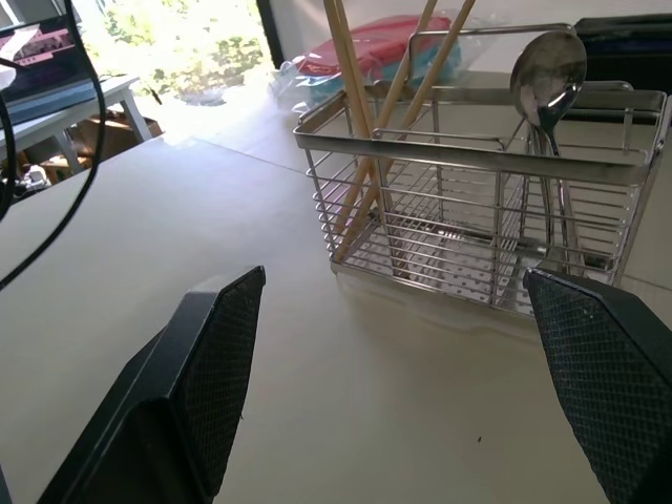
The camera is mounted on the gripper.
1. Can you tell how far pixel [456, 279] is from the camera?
12.9 inches.
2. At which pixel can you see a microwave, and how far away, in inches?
This photo doesn't show any microwave.
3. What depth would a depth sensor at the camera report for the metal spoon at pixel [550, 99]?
9.3 inches.
